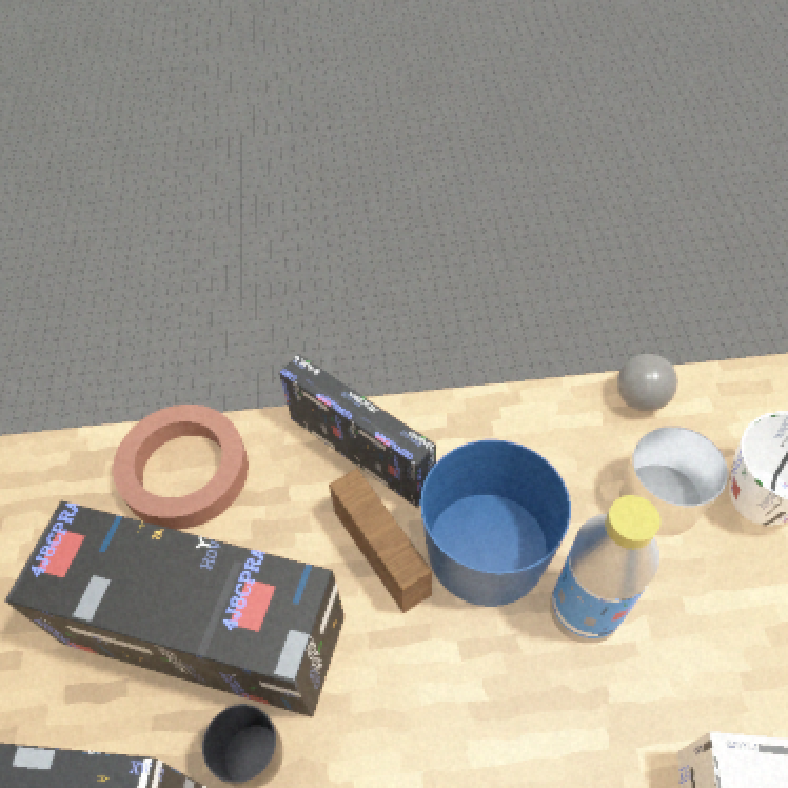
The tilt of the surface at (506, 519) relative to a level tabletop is 0°.
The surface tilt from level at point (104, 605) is 0°.
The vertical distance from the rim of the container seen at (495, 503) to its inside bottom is 7.8 cm.
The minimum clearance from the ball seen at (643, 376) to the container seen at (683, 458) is 4.3 cm.
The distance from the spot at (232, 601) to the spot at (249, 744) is 12.0 cm.
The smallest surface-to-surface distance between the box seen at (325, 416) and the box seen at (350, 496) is 2.2 cm.
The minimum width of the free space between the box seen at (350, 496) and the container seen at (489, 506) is 0.8 cm.
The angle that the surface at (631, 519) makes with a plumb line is 90°.
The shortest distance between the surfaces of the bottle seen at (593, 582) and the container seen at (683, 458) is 5.7 cm.
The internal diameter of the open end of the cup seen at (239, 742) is 4.7 cm.
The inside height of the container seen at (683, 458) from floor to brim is 5.5 cm.
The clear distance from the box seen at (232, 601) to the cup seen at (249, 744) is 1.2 cm.
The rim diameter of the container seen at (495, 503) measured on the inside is 10.6 cm.
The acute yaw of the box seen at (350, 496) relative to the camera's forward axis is 31°.
